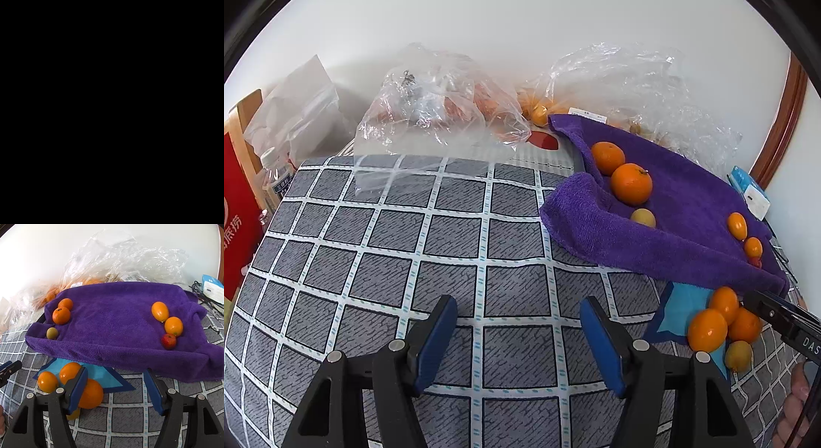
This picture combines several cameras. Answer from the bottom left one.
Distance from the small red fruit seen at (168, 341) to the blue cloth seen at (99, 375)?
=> 106 mm.
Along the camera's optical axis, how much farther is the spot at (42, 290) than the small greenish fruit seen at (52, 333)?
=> 132 mm.
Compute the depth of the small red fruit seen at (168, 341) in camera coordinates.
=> 134 mm.
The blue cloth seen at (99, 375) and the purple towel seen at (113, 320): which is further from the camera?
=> The purple towel.
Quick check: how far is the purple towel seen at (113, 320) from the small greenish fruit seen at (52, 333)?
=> 123 mm.
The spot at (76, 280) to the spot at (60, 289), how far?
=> 78 mm.
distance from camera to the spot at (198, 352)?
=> 100 mm.
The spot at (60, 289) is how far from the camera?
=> 352 mm.
